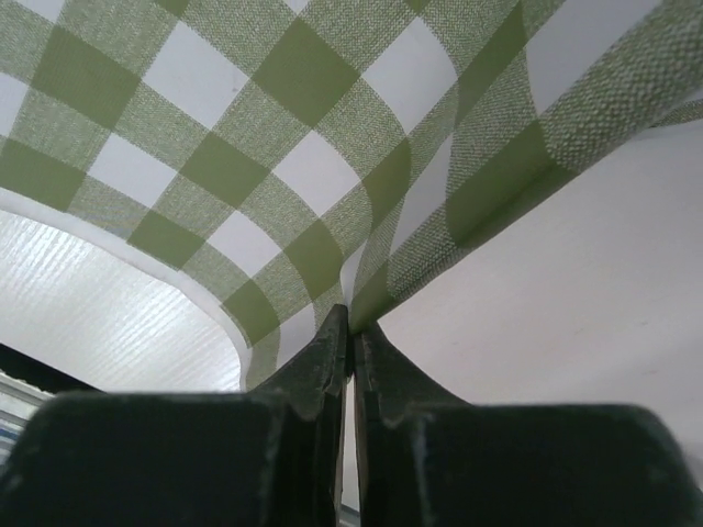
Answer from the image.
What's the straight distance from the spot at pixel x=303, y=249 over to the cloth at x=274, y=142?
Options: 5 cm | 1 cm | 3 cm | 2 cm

5 cm

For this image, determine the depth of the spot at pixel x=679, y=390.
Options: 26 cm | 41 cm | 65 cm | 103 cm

26 cm

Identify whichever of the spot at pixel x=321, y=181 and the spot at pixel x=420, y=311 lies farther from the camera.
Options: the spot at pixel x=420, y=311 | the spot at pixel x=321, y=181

the spot at pixel x=420, y=311

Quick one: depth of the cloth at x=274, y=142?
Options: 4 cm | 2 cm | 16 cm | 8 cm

16 cm

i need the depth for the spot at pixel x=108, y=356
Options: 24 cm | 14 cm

24 cm

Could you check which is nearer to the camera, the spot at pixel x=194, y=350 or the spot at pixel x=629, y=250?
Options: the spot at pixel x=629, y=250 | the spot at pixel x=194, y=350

the spot at pixel x=629, y=250

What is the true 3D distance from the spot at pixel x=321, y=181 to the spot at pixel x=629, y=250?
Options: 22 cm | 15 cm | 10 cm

15 cm

